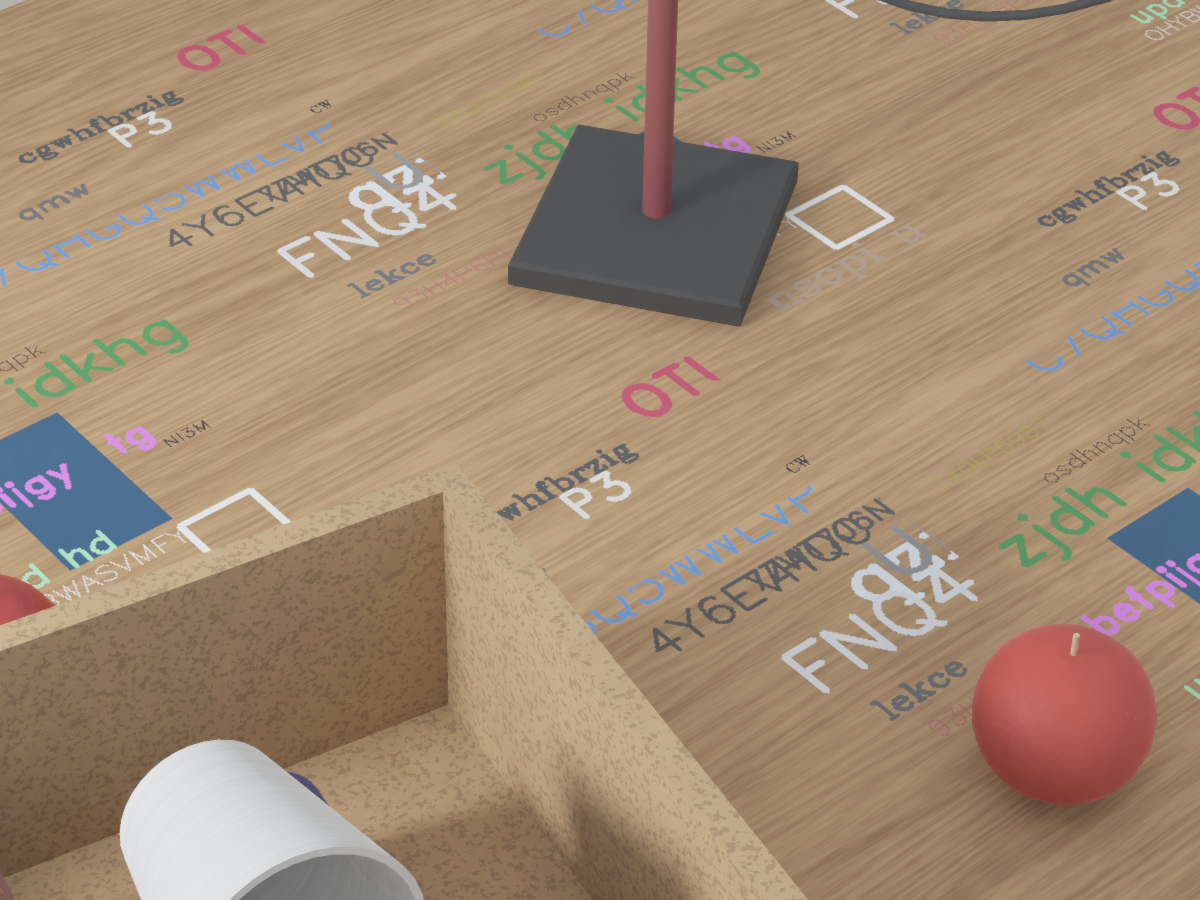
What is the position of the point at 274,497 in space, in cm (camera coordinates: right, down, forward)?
(-14.4, 2.1, 136.8)

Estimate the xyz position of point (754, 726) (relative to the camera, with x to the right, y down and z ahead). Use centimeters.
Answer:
(6.3, 11.3, 126.6)

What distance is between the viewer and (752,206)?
1.512m

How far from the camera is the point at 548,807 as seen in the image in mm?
1200

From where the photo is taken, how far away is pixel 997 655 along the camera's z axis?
122.2cm

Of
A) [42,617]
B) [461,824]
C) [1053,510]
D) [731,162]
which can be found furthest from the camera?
[731,162]

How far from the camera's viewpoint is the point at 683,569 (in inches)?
52.61

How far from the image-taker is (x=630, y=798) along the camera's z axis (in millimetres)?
1119

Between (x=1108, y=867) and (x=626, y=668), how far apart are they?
21.7 centimetres

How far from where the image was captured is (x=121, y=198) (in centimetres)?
153.5

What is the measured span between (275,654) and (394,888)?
0.556 ft

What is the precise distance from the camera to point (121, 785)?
1.197 meters

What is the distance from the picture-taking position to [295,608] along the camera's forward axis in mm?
1188

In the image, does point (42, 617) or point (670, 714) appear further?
point (670, 714)

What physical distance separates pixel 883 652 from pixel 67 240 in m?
0.472

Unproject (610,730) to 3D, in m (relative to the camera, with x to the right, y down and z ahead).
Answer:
(0.004, 0.101, 1.115)

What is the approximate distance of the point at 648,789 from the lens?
3.610 feet

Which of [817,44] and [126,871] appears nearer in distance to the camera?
[126,871]

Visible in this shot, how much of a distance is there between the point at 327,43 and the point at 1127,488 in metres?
0.518

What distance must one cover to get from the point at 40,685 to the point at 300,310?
36.6cm

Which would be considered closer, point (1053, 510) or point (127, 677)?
point (127, 677)

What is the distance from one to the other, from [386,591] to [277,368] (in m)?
0.255

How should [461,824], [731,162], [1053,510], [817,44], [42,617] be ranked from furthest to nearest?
[817,44]
[731,162]
[1053,510]
[461,824]
[42,617]
